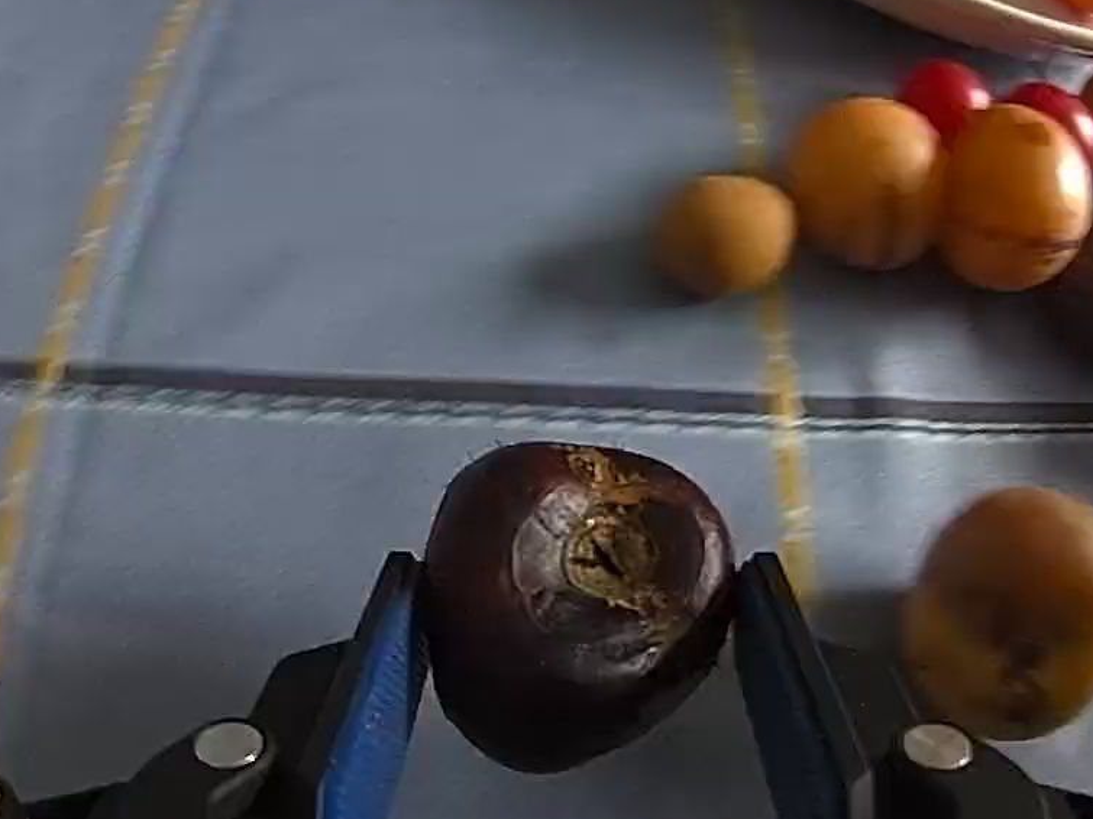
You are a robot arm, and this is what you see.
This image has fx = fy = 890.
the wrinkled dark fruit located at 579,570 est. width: 1.5 inches
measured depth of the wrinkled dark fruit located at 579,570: 4.4 inches
